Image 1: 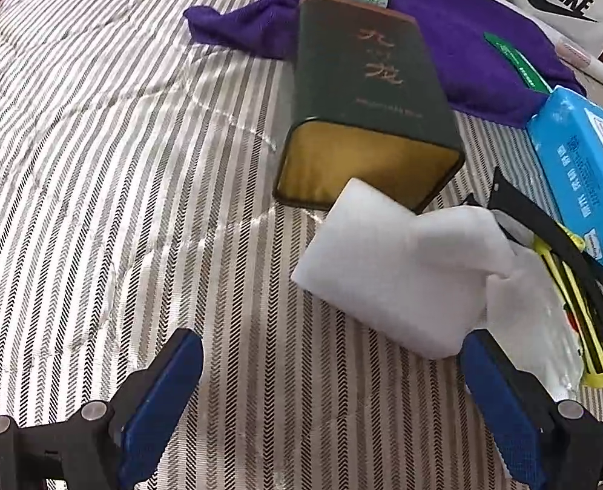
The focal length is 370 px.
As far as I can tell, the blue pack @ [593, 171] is 201 millimetres from the camera.
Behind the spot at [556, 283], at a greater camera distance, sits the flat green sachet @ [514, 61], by 164 millimetres.
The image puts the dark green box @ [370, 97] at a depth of 146 millimetres.
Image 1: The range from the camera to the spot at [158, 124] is 194 millimetres.
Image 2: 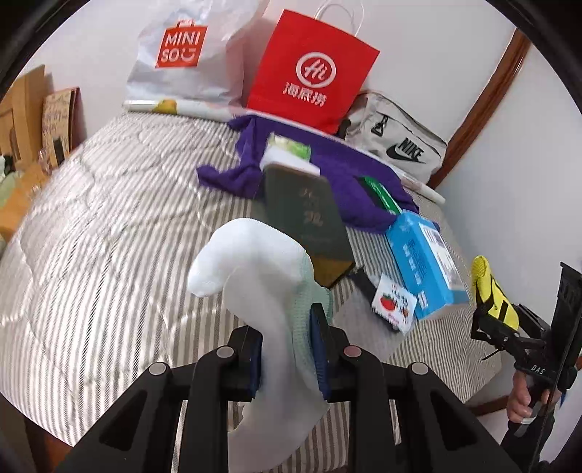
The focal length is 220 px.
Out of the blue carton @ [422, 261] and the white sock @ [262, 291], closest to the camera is the white sock.
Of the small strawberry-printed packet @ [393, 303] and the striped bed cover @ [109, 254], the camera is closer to the striped bed cover.
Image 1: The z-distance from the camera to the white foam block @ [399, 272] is 147 millimetres.
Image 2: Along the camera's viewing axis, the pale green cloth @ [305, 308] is 113 millimetres out.
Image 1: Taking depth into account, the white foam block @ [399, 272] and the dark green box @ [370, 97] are 74 millimetres apart.
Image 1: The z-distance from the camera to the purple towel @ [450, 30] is 323 millimetres.
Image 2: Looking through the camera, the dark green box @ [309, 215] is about 191 millimetres away.
